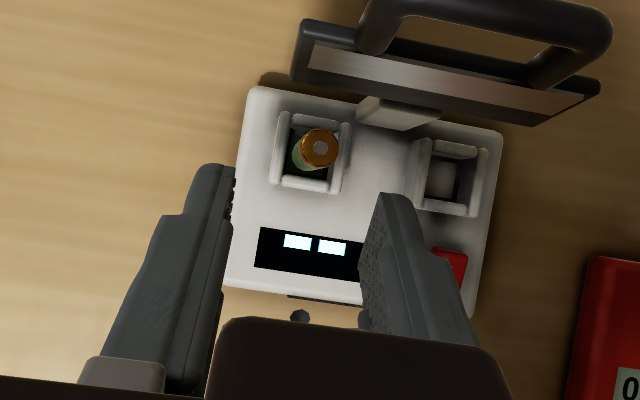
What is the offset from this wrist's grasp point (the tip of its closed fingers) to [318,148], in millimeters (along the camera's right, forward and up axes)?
(5, 20, 23)

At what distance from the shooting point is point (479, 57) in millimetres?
146

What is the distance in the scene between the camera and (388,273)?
0.122 m

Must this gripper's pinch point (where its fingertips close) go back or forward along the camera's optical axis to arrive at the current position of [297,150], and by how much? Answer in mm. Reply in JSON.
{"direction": "forward", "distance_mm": 34}

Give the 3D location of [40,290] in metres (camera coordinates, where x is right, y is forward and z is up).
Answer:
(-0.126, 0.234, -0.041)

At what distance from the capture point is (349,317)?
251mm

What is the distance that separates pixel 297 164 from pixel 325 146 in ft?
0.128

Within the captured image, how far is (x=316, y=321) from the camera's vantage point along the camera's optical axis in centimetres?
24.9

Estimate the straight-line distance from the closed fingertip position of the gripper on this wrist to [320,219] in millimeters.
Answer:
72

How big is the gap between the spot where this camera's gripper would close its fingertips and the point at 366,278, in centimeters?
2.7

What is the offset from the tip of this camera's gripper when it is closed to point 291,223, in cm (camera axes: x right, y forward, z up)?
(-0.7, 7.0, -0.5)

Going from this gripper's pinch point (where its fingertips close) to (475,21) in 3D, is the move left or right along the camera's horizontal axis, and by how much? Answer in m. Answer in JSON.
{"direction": "right", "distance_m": 0.041}

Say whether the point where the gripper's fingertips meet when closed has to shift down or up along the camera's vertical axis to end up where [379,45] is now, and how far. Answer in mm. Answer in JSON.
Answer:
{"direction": "up", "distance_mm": 46}

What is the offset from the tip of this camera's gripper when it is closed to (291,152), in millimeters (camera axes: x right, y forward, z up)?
(-7, 69, 26)

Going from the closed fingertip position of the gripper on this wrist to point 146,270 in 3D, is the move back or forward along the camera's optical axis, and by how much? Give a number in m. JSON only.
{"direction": "back", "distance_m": 0.054}

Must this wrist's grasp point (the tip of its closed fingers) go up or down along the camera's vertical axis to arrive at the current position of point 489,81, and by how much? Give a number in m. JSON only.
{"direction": "up", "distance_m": 0.039}

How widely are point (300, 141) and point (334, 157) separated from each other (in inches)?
0.60

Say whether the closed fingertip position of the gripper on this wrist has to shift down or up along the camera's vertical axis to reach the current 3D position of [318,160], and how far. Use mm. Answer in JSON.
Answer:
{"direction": "up", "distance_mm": 19}

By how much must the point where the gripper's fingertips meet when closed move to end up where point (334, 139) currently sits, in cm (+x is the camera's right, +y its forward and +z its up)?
(1.1, 2.1, 2.6)
